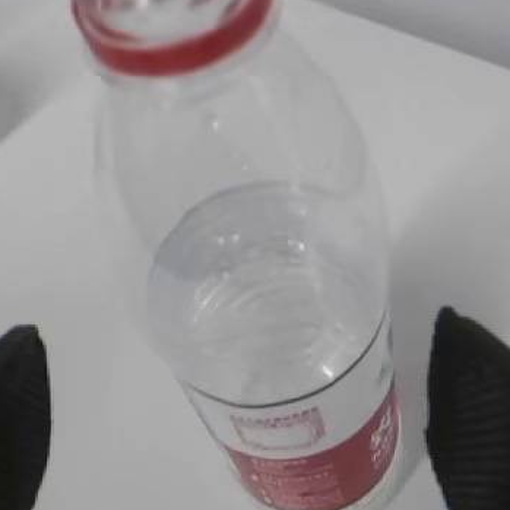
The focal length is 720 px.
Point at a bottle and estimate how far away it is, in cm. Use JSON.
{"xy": [281, 371], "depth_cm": 16.6}
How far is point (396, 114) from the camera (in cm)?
37.9
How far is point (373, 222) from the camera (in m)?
0.342
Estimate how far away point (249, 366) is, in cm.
16.6
